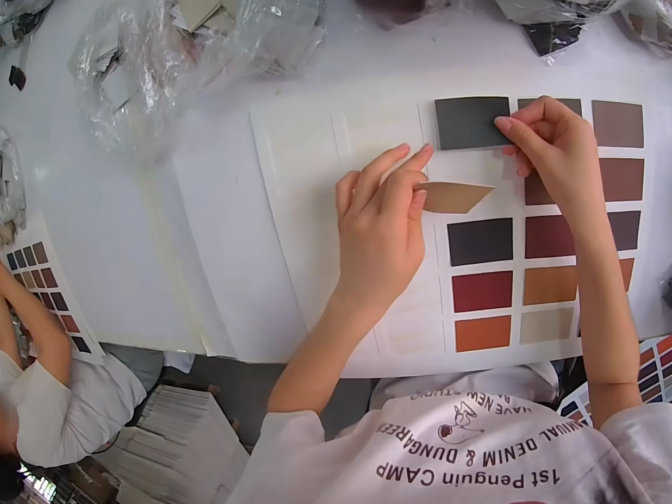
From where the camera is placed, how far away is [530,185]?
0.282 meters

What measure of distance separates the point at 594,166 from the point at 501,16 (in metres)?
0.162

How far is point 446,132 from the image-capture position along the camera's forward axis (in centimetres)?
27.6

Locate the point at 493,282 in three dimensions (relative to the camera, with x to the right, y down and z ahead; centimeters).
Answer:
(17.0, 3.2, 33.3)

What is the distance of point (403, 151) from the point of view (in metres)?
0.270

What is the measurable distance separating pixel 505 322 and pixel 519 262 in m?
0.078

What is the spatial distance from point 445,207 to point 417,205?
0.029 m

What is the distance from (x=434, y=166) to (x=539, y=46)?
16.2 cm

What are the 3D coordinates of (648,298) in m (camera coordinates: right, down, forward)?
(0.381, 0.052, 0.272)

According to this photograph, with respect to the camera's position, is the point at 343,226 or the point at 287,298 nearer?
the point at 343,226

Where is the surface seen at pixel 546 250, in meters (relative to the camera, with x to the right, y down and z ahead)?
(0.221, -0.004, 0.301)

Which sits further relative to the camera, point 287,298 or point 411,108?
point 287,298

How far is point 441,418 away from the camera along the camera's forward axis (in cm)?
27.3

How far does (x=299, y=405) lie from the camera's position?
35.7 centimetres

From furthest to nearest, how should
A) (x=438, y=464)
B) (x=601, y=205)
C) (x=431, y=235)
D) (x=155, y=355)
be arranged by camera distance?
(x=155, y=355)
(x=431, y=235)
(x=438, y=464)
(x=601, y=205)

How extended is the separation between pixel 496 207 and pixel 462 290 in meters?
0.102

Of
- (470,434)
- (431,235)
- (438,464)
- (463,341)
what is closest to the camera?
(438,464)

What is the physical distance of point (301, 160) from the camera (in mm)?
328

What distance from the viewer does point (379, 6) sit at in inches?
9.54

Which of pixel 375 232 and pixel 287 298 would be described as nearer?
pixel 375 232

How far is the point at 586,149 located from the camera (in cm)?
19.8

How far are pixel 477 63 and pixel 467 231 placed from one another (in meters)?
0.169

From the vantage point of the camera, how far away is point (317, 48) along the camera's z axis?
277mm
